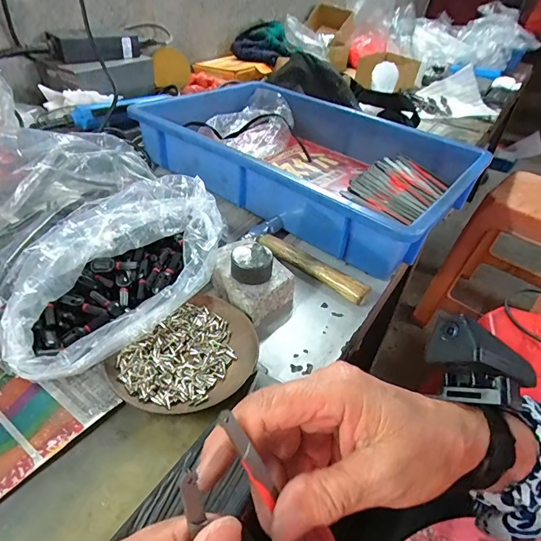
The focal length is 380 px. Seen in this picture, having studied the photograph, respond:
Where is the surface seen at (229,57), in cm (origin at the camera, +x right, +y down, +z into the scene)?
(-9.9, -51.0, 92.2)

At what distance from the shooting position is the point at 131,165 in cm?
46.1

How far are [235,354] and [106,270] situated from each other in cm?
14.1

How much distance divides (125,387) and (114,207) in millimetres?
160

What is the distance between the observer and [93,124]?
549 millimetres

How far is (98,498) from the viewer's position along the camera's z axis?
23.0 centimetres

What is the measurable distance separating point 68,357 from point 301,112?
568 millimetres

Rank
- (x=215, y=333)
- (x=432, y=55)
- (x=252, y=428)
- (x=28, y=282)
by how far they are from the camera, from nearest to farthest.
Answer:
(x=252, y=428), (x=28, y=282), (x=215, y=333), (x=432, y=55)

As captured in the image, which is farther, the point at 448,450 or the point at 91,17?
the point at 91,17

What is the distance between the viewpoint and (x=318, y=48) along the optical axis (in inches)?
41.95

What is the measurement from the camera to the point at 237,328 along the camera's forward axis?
32.6 centimetres

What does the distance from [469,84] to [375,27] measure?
0.42m

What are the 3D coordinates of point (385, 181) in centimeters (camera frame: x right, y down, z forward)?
(15.5, -11.9, 51.6)

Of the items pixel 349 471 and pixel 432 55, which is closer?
pixel 349 471

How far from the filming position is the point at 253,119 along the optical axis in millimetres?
664

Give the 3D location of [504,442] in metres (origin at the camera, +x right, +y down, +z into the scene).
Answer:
(0.124, 0.091, 0.203)

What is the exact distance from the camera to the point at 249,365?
294 mm

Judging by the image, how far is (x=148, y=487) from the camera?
0.24 meters

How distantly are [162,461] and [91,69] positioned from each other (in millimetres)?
540

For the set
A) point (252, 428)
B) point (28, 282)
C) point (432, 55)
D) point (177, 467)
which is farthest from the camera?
point (432, 55)

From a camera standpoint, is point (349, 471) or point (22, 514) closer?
point (349, 471)

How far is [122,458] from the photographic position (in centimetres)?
24.7

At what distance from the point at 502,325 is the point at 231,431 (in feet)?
1.80
